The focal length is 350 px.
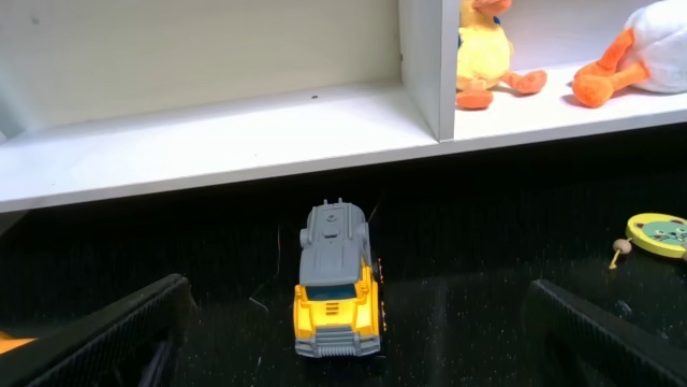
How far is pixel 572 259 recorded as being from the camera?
0.965 ft

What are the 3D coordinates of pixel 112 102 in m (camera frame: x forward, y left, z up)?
(0.462, 0.299, 0.123)

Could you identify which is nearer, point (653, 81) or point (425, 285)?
point (425, 285)

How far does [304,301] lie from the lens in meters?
0.227

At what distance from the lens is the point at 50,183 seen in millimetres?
326

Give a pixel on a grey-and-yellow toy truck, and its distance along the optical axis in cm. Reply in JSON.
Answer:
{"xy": [338, 289], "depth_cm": 22.3}

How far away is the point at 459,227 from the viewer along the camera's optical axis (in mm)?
346

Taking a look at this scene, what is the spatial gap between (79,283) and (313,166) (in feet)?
0.889

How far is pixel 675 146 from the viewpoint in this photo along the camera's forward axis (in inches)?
16.52

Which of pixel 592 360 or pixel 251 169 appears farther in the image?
pixel 251 169

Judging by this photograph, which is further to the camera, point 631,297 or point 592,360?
point 631,297

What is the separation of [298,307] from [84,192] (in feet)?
0.744

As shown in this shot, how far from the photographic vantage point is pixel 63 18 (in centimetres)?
40.5

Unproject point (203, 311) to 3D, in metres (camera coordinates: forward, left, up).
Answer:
(0.298, 0.114, -0.100)

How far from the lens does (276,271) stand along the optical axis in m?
0.328

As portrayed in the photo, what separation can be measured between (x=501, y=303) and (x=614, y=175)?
240 mm

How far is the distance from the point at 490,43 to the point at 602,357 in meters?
0.343

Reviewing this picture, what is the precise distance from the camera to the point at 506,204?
36.7 centimetres
